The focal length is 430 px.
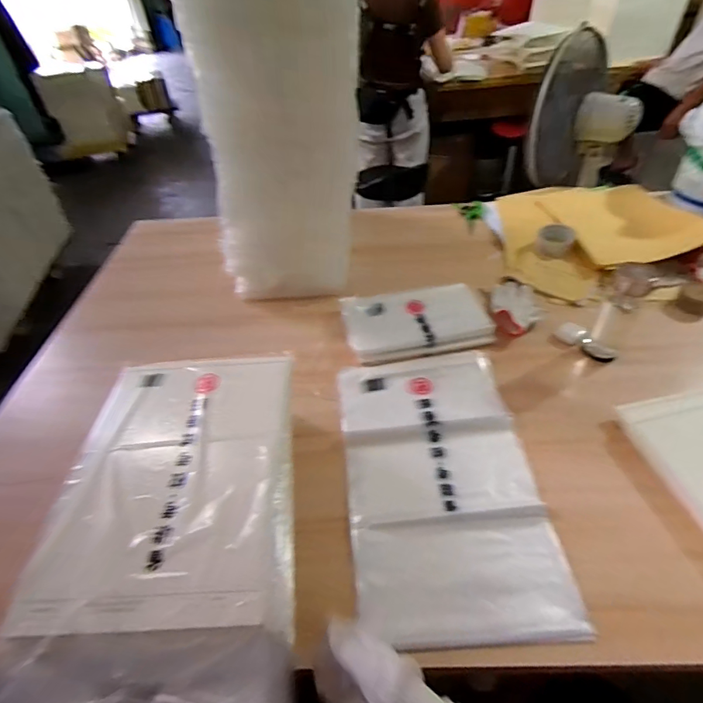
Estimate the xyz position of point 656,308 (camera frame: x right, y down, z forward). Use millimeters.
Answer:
(679, -95, 977)

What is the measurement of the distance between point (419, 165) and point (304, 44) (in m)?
1.69

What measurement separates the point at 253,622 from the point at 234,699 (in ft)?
0.20

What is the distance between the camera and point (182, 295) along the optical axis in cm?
127.3

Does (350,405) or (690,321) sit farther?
(690,321)

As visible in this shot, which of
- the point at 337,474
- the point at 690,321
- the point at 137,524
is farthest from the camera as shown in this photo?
the point at 690,321

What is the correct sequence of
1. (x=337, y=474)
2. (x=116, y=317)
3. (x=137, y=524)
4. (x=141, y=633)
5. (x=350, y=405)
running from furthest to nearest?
(x=116, y=317), (x=350, y=405), (x=337, y=474), (x=137, y=524), (x=141, y=633)

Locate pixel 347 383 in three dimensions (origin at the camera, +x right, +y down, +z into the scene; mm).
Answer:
(-9, 63, 855)

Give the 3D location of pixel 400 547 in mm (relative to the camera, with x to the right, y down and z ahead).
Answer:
(70, 282, 618)

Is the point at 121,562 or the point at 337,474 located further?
the point at 337,474

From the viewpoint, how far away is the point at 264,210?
37.63 inches

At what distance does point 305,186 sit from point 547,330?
591 mm

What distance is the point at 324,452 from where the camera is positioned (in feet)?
2.41

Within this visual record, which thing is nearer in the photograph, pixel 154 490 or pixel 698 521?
pixel 154 490

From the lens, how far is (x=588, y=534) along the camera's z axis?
0.62 meters

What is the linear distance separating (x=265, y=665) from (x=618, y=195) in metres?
1.36

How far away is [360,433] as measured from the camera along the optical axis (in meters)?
0.78

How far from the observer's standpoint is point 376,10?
188.9 cm

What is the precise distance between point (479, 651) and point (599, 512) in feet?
0.90

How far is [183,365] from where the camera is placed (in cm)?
70.1

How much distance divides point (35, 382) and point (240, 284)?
50.0 cm

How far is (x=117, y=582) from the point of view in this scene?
0.45 meters

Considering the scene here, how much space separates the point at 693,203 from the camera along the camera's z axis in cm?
127.0
